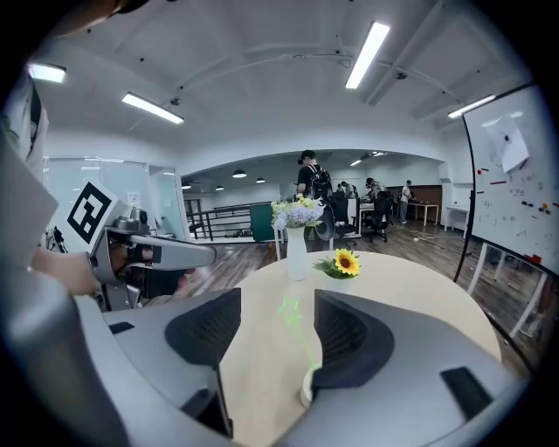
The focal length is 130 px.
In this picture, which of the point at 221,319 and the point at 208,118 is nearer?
the point at 221,319

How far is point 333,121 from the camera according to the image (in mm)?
2343

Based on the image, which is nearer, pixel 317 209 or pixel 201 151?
pixel 317 209

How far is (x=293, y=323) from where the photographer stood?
0.336 metres

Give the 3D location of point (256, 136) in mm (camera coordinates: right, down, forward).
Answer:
(-464, -1995, 2586)

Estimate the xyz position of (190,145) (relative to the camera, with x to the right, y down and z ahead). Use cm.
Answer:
(-225.3, -211.3, 276.2)

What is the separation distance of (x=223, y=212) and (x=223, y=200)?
0.884m

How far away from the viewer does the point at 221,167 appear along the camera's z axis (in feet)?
9.828

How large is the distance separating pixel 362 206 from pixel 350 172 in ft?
7.270

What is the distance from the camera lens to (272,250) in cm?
272.2

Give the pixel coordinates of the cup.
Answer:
[306, 386]

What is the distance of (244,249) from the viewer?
3.072m

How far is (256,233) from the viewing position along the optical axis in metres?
3.041

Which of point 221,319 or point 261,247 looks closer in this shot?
point 221,319

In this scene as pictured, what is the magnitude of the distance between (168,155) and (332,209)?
13.239ft

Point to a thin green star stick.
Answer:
(307, 351)

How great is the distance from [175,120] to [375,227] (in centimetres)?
455.8

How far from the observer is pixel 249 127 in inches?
99.53

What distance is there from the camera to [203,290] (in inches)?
63.88
